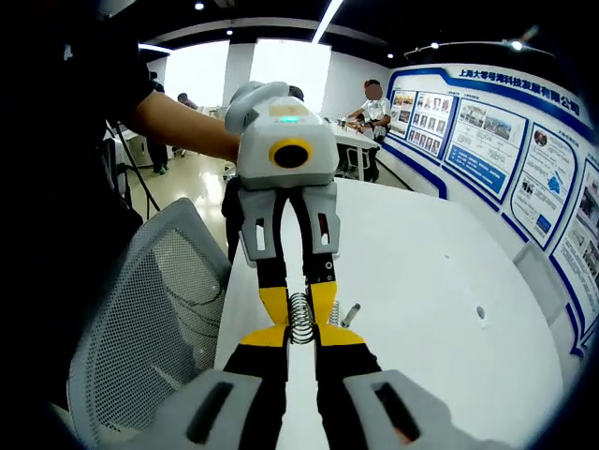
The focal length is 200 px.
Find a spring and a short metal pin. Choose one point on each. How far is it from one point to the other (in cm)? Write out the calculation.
Spring: pixel (299, 319), depth ≈ 12.8 cm
Short metal pin: pixel (350, 313), depth ≈ 27.7 cm
Difference across the image ≈ 9.8 cm
Depth difference = 27.7 - 12.8 = 14.9 cm
Total distance = √(difference across the image² + depth difference²) = √(9.8² + 14.9²) = 17.8 cm
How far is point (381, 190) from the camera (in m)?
0.807
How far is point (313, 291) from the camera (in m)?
0.143
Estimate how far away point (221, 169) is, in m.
2.766
